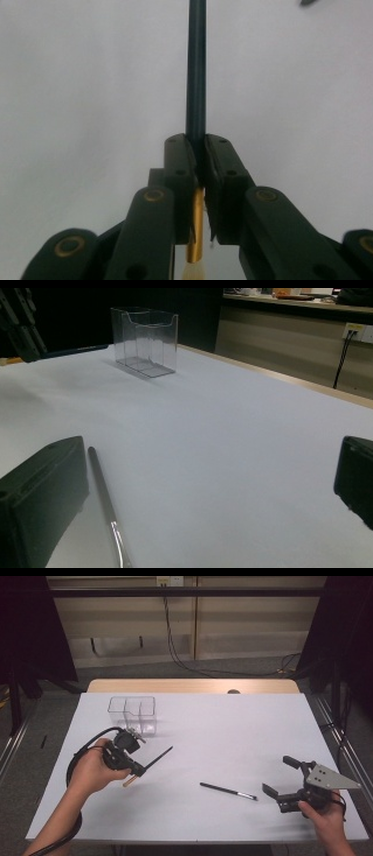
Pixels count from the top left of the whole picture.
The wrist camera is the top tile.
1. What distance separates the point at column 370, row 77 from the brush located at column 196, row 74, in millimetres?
180mm
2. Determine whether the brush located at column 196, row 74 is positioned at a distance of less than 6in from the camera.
yes
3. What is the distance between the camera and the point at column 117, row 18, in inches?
6.6in
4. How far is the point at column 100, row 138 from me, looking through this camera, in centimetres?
15.9cm
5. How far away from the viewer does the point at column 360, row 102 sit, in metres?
0.201m
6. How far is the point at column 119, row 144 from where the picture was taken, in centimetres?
16.1cm
